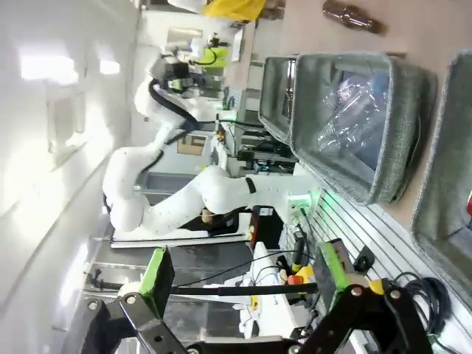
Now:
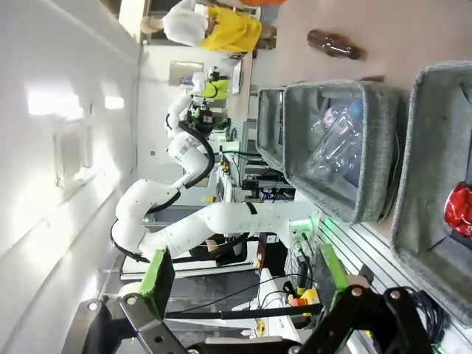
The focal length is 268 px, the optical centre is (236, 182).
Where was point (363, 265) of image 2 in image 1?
[364, 246]
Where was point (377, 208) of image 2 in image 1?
[392, 189]
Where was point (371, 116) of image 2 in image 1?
[396, 92]
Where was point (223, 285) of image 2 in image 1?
[214, 255]
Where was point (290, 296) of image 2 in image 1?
[283, 270]
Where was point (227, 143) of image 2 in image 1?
[224, 112]
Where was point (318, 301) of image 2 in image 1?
[314, 280]
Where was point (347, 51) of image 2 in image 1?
[368, 25]
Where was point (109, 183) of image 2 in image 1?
[102, 149]
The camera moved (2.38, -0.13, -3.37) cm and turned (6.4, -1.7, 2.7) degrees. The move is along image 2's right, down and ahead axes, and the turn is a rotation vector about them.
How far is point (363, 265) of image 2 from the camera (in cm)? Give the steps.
Match in image 1: (364, 246)
Lens distortion: too large to triangulate
Depth ≈ 63.8 cm
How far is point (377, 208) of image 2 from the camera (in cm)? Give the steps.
Match in image 1: (392, 189)
Lens distortion: too large to triangulate
Depth ≈ 36.2 cm
